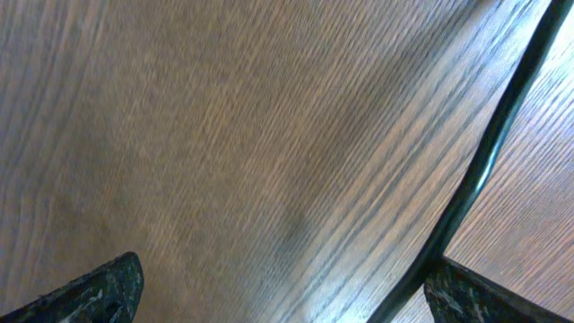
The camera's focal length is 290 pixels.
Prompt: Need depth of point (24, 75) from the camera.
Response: That's 13.5 cm.

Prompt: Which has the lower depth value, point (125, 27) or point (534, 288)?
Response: Point (125, 27) is closer to the camera.

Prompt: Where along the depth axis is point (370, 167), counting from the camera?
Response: The depth is 13.6 cm.

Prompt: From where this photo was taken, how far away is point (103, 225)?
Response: I'd estimate 15.5 cm.

